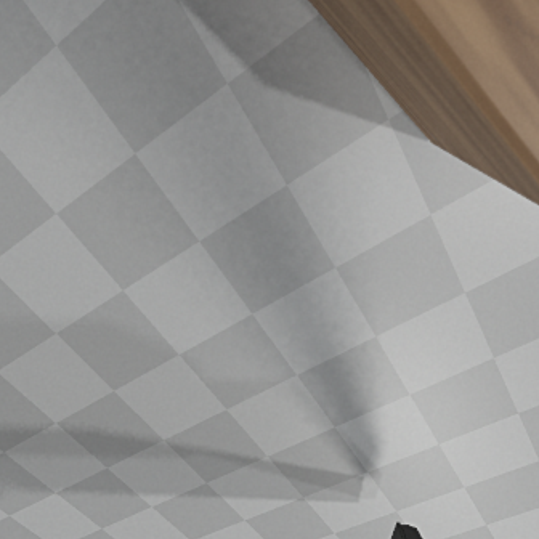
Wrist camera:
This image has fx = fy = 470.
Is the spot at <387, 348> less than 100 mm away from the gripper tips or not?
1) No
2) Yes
2
